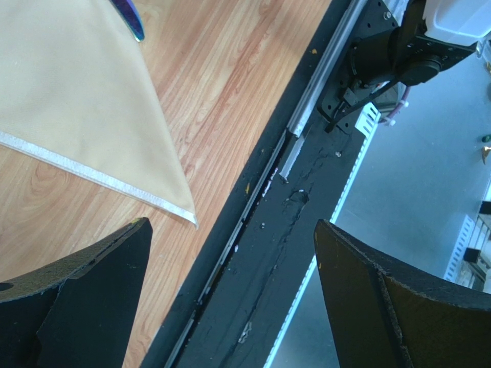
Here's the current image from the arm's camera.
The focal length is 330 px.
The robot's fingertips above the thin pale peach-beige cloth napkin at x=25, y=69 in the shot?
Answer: Nope.
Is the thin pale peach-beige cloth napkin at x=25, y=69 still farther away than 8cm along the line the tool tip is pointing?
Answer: yep
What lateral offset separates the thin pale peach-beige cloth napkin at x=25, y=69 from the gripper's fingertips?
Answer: Roughly 17.0cm to the left for the thin pale peach-beige cloth napkin at x=25, y=69.
